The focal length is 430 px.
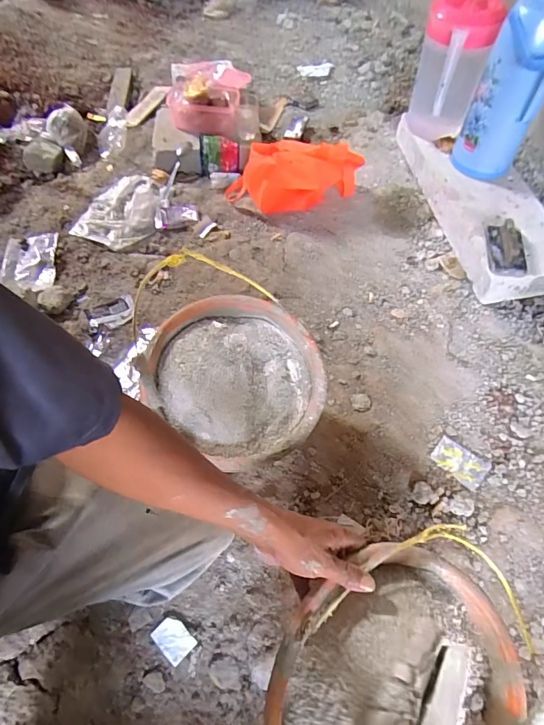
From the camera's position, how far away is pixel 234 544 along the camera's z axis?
70.0cm

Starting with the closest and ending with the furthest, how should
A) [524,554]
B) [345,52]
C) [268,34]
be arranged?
[524,554], [345,52], [268,34]

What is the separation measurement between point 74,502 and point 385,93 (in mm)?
1504

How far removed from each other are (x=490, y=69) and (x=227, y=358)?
2.477 ft

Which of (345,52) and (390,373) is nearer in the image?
(390,373)

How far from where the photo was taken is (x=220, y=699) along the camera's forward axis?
0.599 m

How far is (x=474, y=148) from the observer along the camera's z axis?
955 millimetres

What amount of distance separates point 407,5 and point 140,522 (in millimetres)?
1933

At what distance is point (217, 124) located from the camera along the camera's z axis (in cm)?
127.3

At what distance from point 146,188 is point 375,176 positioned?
0.640 metres

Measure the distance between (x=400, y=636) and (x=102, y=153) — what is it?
1470mm

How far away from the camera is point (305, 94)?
5.228 feet

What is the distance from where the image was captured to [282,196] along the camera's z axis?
43.72 inches

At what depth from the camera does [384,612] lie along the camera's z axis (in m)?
0.469

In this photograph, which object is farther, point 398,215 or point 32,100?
point 32,100

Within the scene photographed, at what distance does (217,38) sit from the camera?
2.106 meters

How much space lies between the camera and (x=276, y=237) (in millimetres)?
1081

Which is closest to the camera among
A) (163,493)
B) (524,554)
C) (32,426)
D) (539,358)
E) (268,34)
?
(32,426)

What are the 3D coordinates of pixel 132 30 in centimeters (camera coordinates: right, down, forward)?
(-67.1, -159.5, 207.7)

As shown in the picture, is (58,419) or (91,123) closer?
(58,419)

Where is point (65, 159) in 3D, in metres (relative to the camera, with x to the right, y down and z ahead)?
(-0.667, -0.653, 1.395)

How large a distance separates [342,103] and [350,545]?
1437 millimetres

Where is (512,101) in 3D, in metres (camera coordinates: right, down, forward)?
(0.465, -0.505, 0.836)
